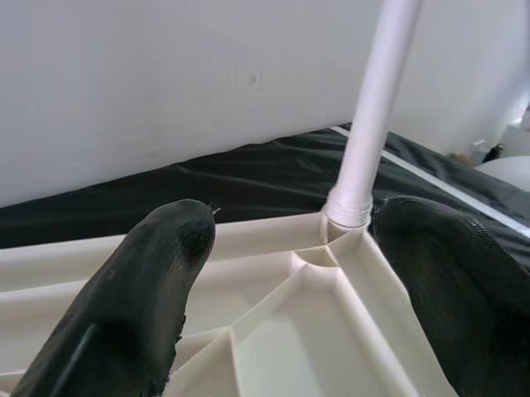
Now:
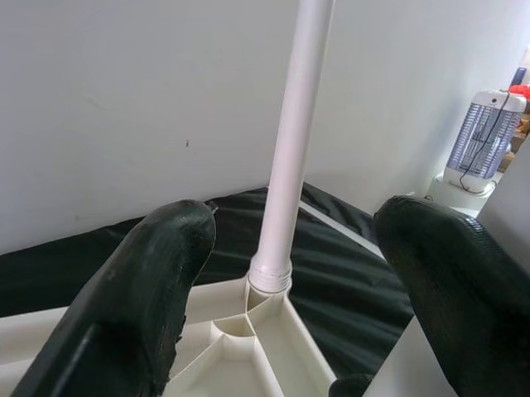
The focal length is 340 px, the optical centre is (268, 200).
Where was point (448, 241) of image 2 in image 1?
on the gripper
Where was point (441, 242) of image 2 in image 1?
on the gripper
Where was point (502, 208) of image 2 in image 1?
out of view
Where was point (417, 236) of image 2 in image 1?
on the gripper
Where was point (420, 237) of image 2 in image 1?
on the gripper
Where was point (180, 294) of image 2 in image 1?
on the gripper
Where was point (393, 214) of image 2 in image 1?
on the gripper
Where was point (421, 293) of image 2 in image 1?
on the gripper
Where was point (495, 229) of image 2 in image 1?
on the gripper
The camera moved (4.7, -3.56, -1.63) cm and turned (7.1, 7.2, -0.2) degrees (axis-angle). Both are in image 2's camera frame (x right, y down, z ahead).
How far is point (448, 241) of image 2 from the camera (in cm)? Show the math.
Same point in image 1: it moves with the camera, so can't triangulate
Estimated depth: about 7.2 cm
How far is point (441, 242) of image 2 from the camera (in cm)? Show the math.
Same point in image 1: it moves with the camera, so can't triangulate
Estimated depth: about 7.3 cm
